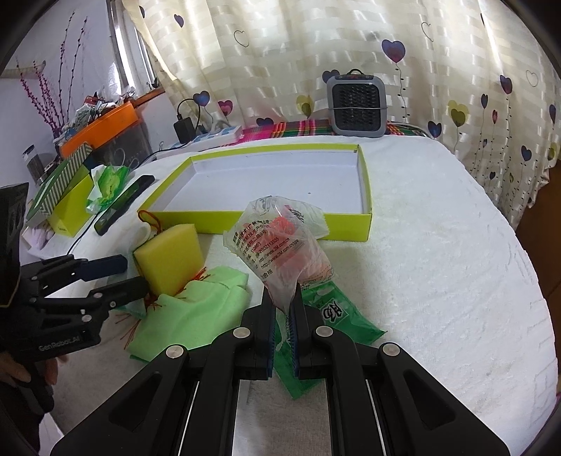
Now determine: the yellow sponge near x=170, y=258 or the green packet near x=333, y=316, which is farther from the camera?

Probably the yellow sponge.

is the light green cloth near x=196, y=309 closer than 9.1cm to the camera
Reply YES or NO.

NO.

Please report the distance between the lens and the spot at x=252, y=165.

It's roughly 32.4cm from the lens.

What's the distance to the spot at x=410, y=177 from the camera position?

Roughly 25.1cm.

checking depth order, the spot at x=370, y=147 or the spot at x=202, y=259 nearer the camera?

The spot at x=202, y=259.

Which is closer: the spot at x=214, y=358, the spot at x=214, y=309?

The spot at x=214, y=358 is in front.

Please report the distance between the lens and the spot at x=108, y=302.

I'd estimate 11.2cm.

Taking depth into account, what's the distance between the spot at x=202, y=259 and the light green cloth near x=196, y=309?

Best guess: 6.0cm.

